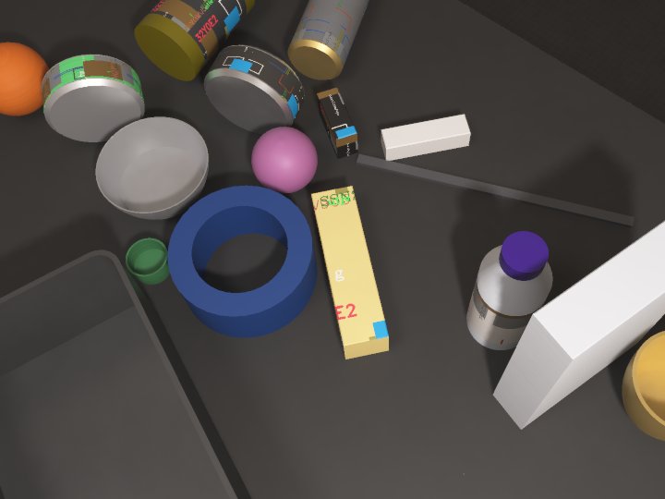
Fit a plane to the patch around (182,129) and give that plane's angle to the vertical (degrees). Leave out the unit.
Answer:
15
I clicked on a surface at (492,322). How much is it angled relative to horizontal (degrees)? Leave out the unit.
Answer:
90
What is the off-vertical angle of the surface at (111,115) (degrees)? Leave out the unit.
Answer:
0
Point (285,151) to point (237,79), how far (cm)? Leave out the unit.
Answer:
7.2
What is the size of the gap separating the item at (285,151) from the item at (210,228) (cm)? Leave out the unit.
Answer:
1.2
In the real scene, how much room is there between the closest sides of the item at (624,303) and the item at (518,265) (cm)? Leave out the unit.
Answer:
1.9
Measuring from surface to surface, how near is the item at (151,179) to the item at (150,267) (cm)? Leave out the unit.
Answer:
1.8
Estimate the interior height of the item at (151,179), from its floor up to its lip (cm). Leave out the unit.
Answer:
3.0
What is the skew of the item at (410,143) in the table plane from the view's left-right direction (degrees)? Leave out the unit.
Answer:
10
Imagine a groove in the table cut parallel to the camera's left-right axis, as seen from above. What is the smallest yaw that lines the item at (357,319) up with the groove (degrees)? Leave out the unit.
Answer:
79
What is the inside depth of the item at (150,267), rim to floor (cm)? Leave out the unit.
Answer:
1.6
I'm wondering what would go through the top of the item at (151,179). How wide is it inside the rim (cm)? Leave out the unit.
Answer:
9.5
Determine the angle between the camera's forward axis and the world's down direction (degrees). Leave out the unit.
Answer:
26
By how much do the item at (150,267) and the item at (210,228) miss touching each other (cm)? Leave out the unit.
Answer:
0.9
